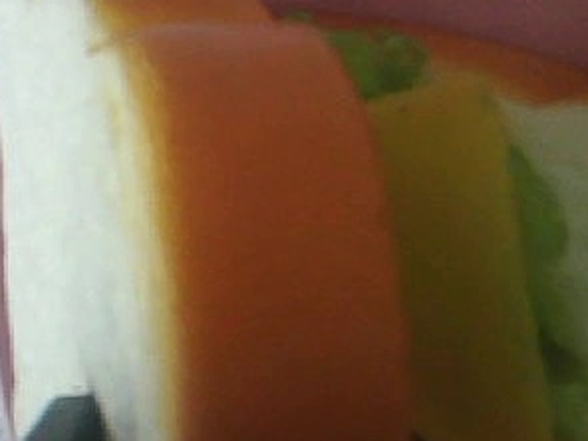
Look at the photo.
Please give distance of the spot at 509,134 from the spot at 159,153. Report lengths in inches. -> The spot at 509,134 and the spot at 159,153 are 2.8in apart.
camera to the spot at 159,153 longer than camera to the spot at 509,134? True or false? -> False
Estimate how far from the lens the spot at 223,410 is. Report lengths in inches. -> Measured from the camera, the spot at 223,410 is 2.9in away.
